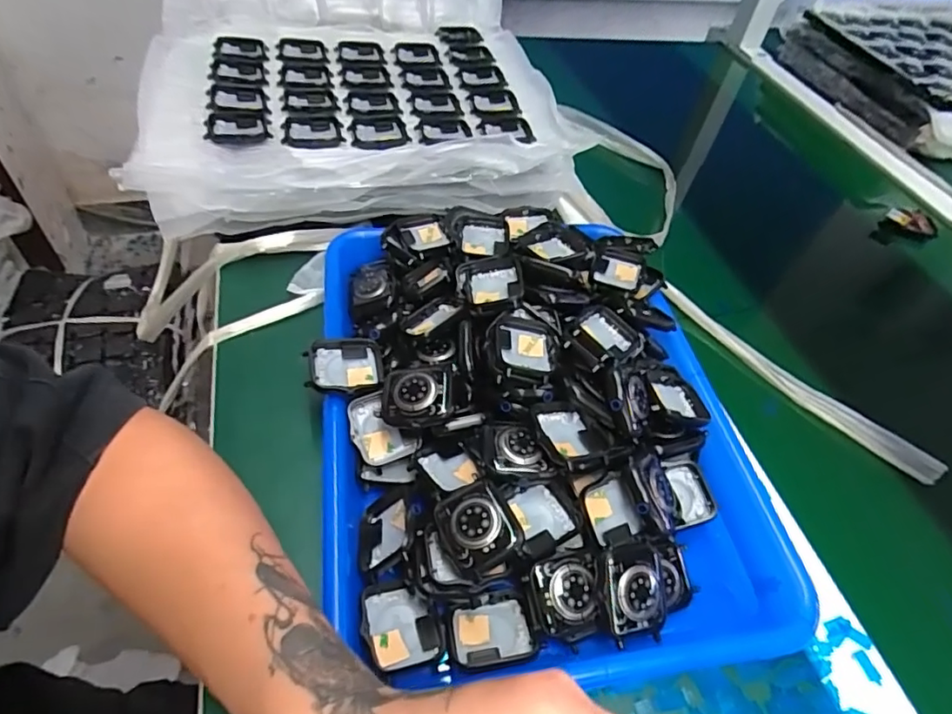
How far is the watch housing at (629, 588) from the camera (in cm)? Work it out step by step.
Opposite edges: (612, 546), (622, 646)
Real span ≈ 4.9 cm
Span in pixels = √((622 − 612)² + (646 − 546)²) = 100 px
Focal length ≈ 560 px
Distance from the camera = focal length × real span / span in pixels = 560 × 4.9 / 100 = 27.4 cm
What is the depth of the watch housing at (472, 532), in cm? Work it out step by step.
Opposite edges: (451, 493), (502, 564)
Real span ≈ 4.4 cm
Span in pixels = √((502 − 451)² + (564 − 493)²) = 87 px
Distance from the camera = focal length × real span / span in pixels = 560 × 4.4 / 87 = 28.3 cm
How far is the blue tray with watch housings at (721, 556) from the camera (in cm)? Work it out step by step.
Opposite edges: (323, 591), (815, 591)
Real span ≈ 31.2 cm
Span in pixels = 815 − 323 = 492 px
Distance from the camera = focal length × real span / span in pixels = 560 × 31.2 / 492 = 35.5 cm
